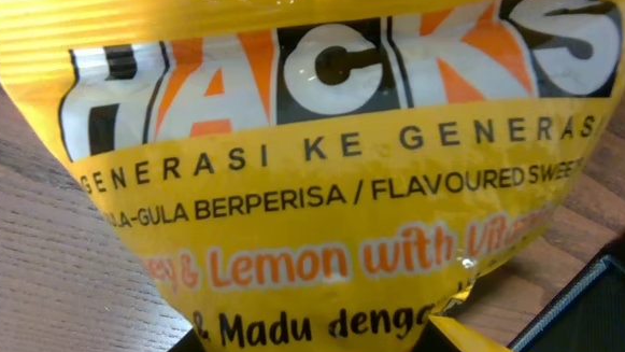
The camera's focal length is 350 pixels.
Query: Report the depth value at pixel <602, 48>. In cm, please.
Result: 6.8 centimetres
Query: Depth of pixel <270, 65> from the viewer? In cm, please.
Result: 6.8 centimetres
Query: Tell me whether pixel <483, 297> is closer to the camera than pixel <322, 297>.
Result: no
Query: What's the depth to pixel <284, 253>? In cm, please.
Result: 6.2 centimetres
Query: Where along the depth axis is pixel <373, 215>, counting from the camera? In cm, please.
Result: 6.3 centimetres
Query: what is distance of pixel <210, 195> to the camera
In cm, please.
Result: 6.4 centimetres
